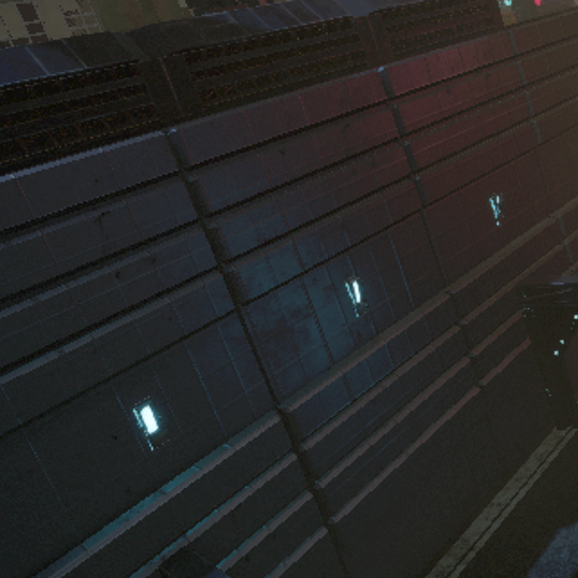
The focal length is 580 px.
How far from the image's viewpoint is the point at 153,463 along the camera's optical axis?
10.5 m

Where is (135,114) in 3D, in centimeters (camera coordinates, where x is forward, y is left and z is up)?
(1113, 289, 334)

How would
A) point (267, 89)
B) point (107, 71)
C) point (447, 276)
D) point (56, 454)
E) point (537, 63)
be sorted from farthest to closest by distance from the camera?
point (537, 63), point (447, 276), point (267, 89), point (107, 71), point (56, 454)

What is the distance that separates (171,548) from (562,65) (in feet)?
60.7

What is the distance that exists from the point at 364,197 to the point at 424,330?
3.72m

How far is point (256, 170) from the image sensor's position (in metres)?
11.7

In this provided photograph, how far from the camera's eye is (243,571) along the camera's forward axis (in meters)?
11.2

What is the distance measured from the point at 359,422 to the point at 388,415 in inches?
36.1

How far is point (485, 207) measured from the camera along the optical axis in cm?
1638

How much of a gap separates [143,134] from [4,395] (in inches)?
201

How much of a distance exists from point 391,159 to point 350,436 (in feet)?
21.9

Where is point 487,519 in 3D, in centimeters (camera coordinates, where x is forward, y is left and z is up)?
(1524, -534, -617)

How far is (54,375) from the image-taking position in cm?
942

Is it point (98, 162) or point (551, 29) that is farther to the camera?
point (551, 29)

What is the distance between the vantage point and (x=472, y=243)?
1600 centimetres

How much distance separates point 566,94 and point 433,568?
605 inches

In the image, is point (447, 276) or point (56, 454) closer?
point (56, 454)

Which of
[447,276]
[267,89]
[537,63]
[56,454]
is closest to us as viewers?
[56,454]

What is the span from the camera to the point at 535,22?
59.1 feet

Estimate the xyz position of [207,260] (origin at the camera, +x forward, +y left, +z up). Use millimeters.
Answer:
(11022, 1510, 557)

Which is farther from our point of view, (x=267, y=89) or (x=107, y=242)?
(x=267, y=89)

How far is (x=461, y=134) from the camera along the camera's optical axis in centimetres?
1556

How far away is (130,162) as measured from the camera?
1023cm
